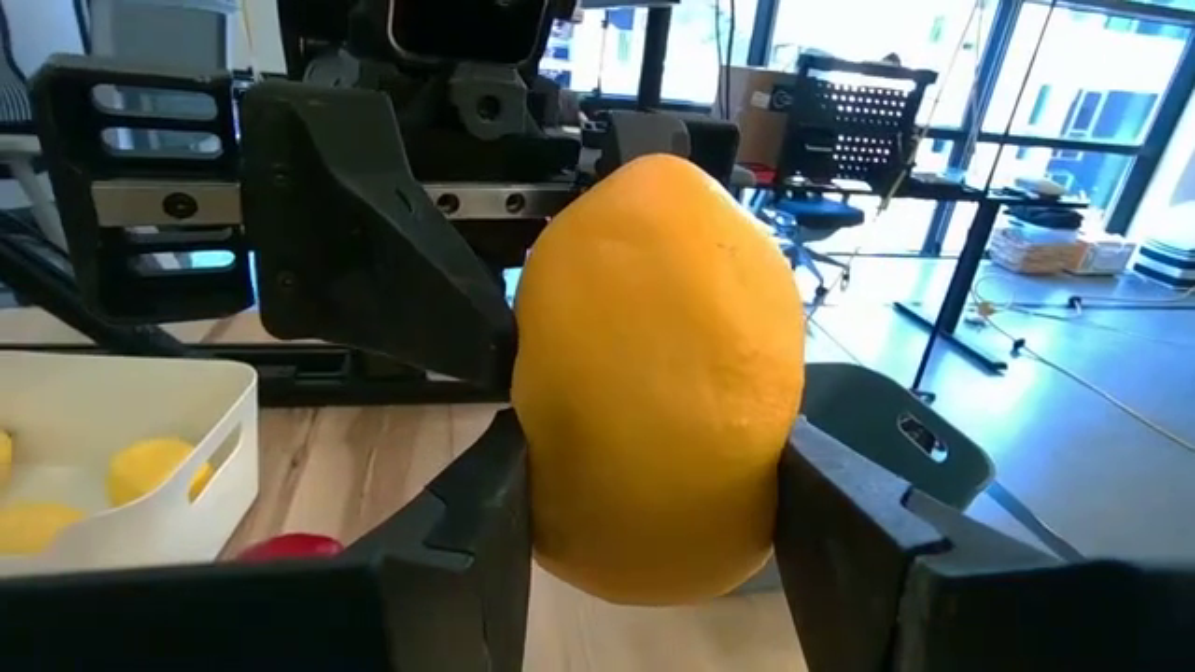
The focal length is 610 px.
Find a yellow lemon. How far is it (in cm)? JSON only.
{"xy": [661, 314], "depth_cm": 8.6}
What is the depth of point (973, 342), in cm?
303.7
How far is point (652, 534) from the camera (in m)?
0.088
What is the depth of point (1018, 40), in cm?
345.4
